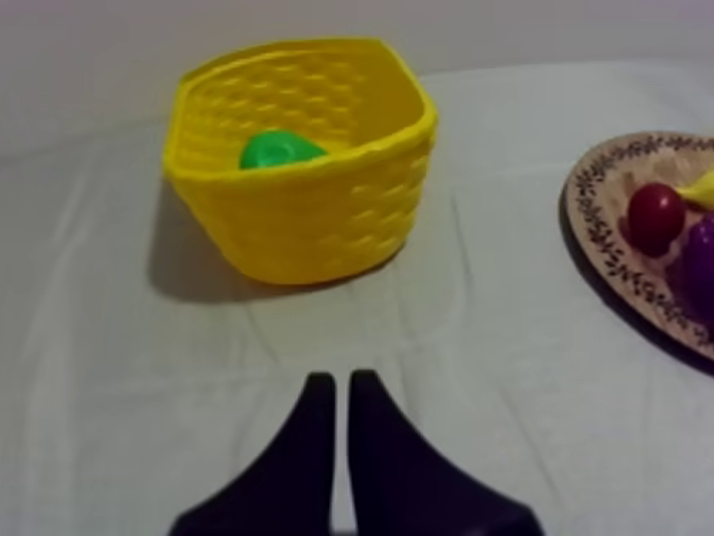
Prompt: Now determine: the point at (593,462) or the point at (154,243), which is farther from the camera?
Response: The point at (154,243).

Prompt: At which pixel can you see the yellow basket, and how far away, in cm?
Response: (312,214), 35 centimeters

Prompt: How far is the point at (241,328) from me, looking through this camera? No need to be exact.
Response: 39 centimeters.

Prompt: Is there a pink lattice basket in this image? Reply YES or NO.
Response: NO.

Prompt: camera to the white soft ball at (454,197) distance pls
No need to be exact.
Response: I don't see any white soft ball in this image.

